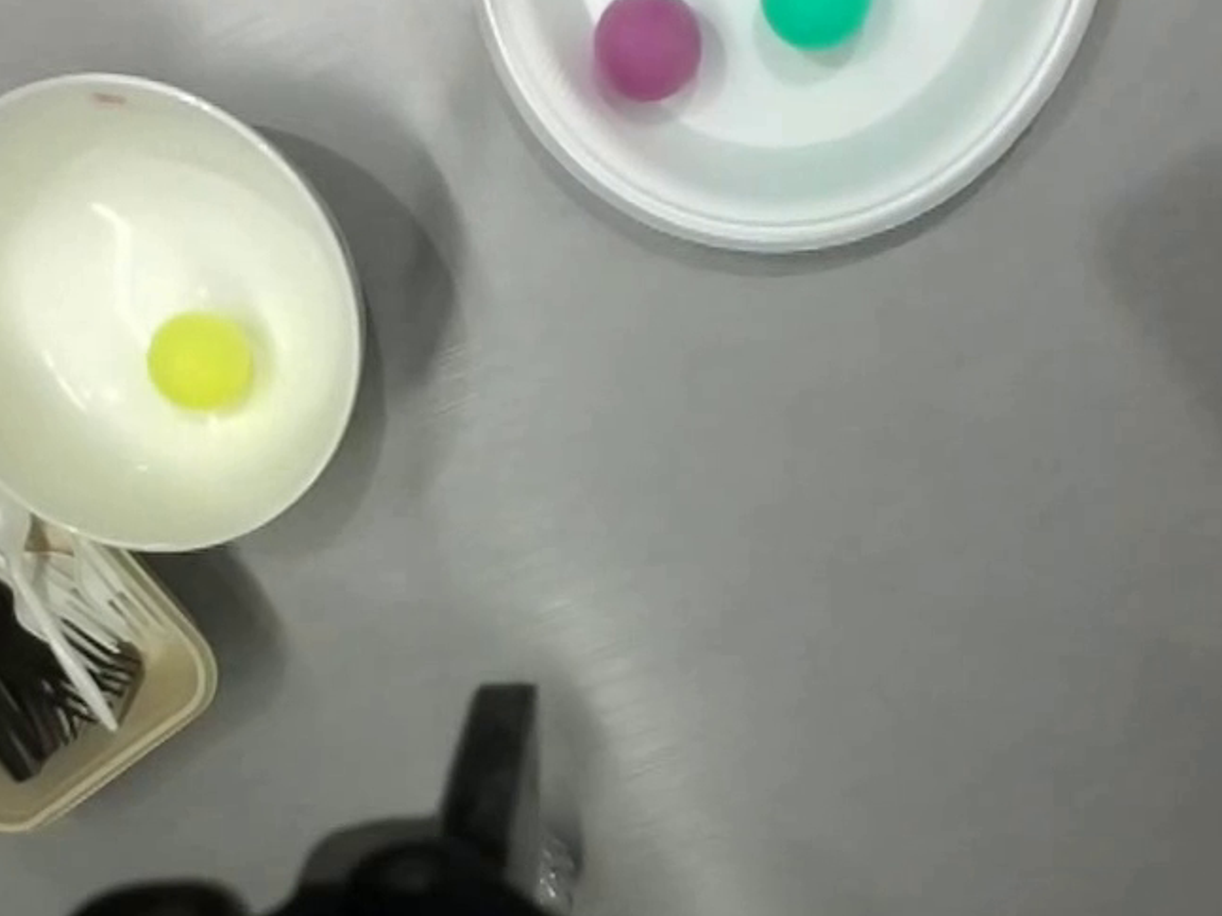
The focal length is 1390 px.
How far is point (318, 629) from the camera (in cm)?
62.7
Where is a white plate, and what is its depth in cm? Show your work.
Pixel: (875, 165)
Endpoints: (495, 62), (1069, 62)
Size in pixels = 1069 - 495 = 574 px
True size ~ 20.6 cm
Distance from the camera = focal length * true size / size in pixels = 1390 * 20.6 / 574 = 49.9 cm
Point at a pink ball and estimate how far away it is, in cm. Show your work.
Pixel: (648, 46)
Endpoints: (592, 46), (703, 46)
Size in pixels = 703 - 592 = 111 px
True size ~ 4.0 cm
Distance from the camera = focal length * true size / size in pixels = 1390 * 4.0 / 111 = 50.1 cm
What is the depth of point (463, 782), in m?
0.132
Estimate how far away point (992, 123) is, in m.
0.498
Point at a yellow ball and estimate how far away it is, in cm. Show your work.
Pixel: (201, 361)
Endpoints: (147, 357), (256, 368)
Size in pixels = sqrt((256 - 147)**2 + (368 - 357)**2) = 110 px
True size ~ 4.2 cm
Distance from the camera = focal length * true size / size in pixels = 1390 * 4.2 / 110 = 53.1 cm
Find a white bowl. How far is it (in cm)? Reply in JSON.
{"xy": [10, 248], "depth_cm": 54.1}
